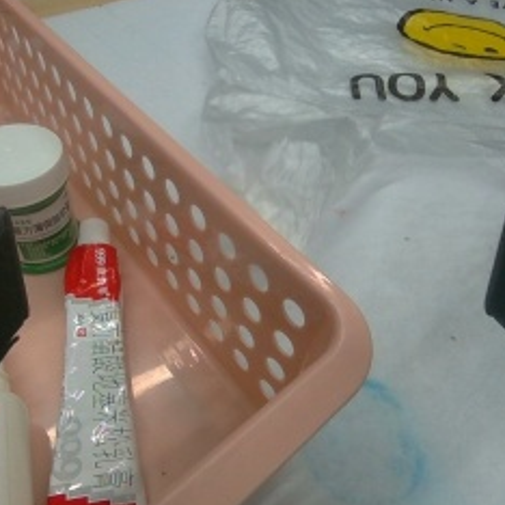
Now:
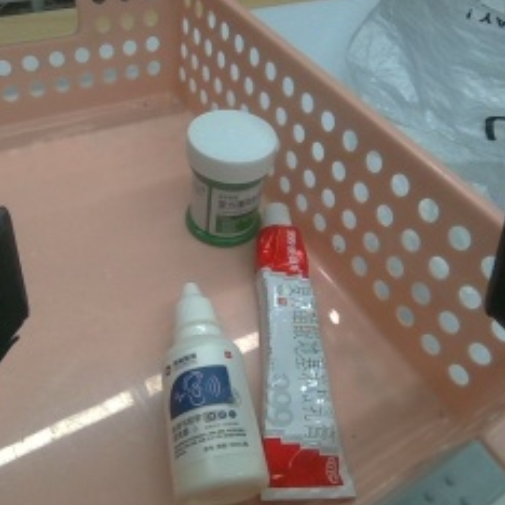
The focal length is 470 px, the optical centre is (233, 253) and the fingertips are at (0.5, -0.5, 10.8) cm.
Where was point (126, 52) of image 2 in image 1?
out of view
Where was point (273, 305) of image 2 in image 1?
[71, 337]
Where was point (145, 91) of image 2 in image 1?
out of view
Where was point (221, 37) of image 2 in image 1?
[16, 43]
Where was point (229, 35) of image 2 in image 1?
[20, 40]
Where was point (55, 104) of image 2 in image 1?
out of view
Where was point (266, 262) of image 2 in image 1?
[72, 288]
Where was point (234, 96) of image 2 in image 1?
[42, 105]
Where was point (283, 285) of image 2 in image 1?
[85, 313]
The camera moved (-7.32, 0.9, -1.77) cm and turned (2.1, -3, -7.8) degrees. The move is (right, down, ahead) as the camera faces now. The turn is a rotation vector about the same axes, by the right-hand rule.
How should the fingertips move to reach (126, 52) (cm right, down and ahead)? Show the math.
In image 1: out of view, so can't triangulate
Depth by eye ~ 28.9 cm
Right of the camera = (x - centre x) * depth / focal length = (126 - 233) * 28.9 / 470 = -6.6 cm
Down from the camera = (y - centre y) * depth / focal length = (52 - 253) * 28.9 / 470 = -12.4 cm
From the fingertips = (right, down, depth) - fingertips = (-6.6, -12.4, 28.9) - (0.5, -0.5, 10.8) = (-7.1, -11.9, 18.1) cm
Between the fingers? no
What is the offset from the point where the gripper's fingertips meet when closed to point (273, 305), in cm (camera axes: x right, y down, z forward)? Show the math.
In image 1: (71, 337)
Lens distortion: small
Corrected for the turn = (71, 337) rotated by (-2.1, 3, 7.8) degrees = (86, 332)
Parallax in x = 86 - 273 = -187 px
Pixels from centre = 86 - 233 = -147 px
Depth = (focal length * move right - pixels from centre * move ahead) / parallax = (470 * (-7.32) - (-147) * (-1.77)) / (-187) = (-3440.4 - 260.19) / (-187) = -3700.59 / (-187) = 19.8 cm
Right of the camera = (x - centre x) * depth / focal length = (273 - 233) * 19.8 / 470 = 1.7 cm
Down from the camera = (y - centre y) * depth / focal length = (305 - 253) * 19.8 / 470 = 2.2 cm
From the fingertips = (right, down, depth) - fingertips = (1.7, 2.2, 19.8) - (0.5, -0.5, 10.8) = (1.2, 2.7, 9.0) cm
Between the fingers? no
